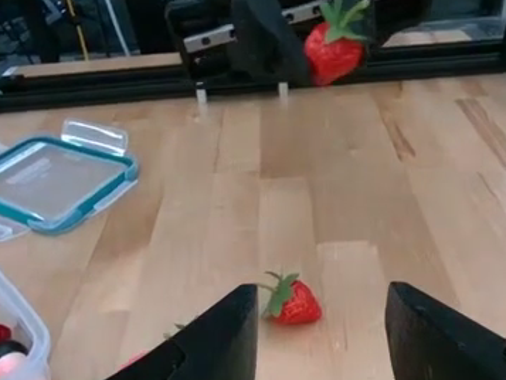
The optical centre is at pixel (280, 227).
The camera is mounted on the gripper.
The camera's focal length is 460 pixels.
How would the fingertips need to move, in cm along the camera axes x right, y down, z forward, to reach the blue-rimmed lid? Give x, y, z. (-24.3, -6.6, 35.5)
